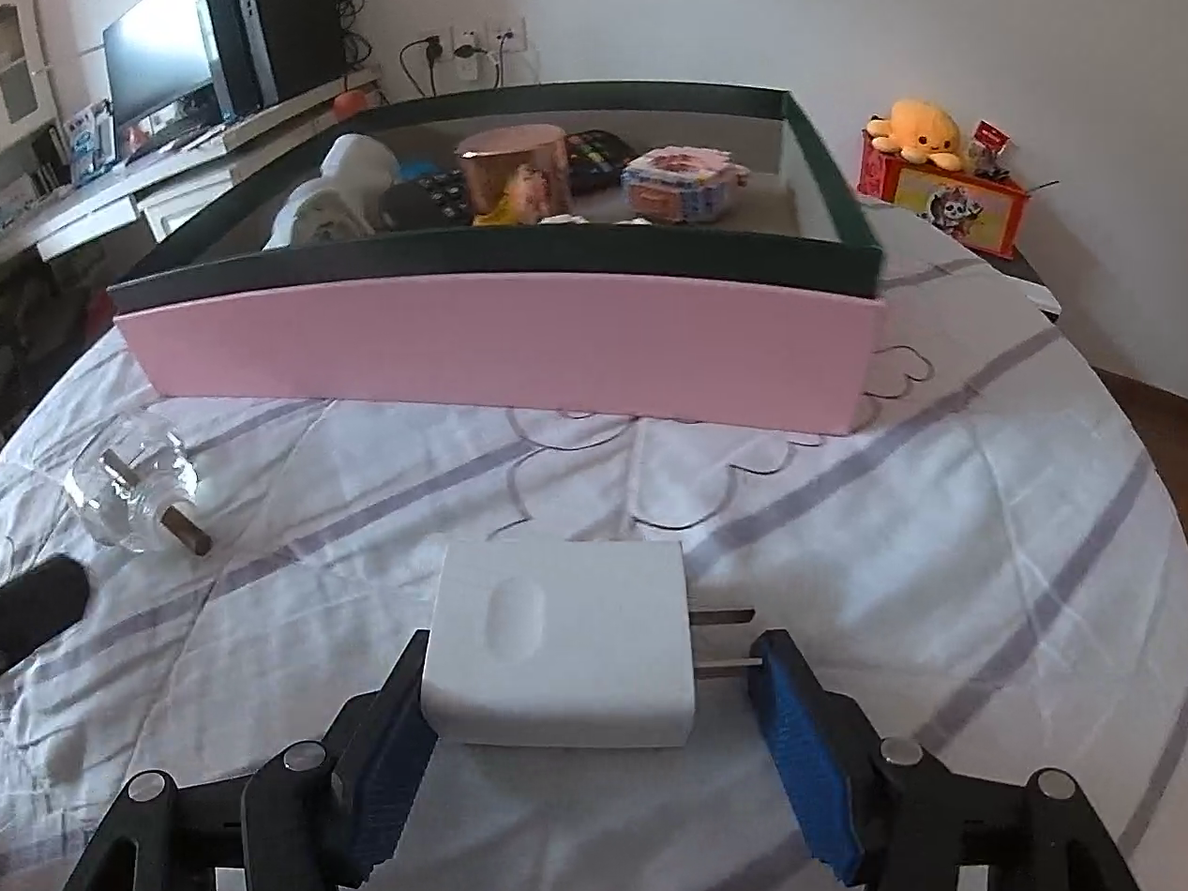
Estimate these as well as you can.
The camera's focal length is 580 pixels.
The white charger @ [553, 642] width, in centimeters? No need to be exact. Roughly 5 centimeters
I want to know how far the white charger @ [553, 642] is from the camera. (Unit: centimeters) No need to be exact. Roughly 10 centimeters
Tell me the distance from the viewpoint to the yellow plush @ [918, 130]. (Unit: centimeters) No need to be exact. Roughly 77 centimeters
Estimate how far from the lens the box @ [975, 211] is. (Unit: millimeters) Roughly 834 millimeters
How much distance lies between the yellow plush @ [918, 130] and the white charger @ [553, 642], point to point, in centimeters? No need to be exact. Roughly 113 centimeters
